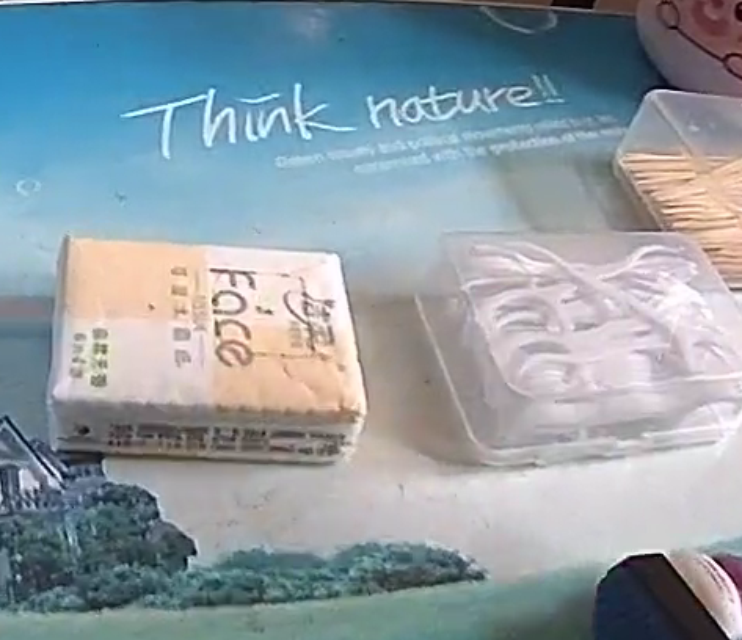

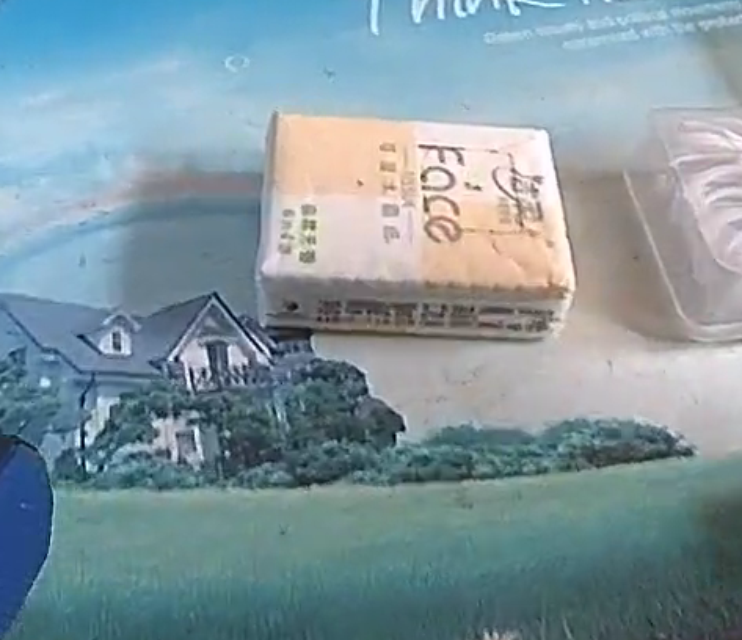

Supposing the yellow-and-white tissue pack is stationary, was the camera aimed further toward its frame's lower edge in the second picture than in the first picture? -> Yes.
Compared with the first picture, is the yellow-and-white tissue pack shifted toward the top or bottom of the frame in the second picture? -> Top.
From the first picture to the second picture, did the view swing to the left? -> Yes.
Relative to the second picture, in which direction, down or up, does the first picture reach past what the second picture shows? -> Up.
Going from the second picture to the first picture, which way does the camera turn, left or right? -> Right.
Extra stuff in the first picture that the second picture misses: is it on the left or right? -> Right.
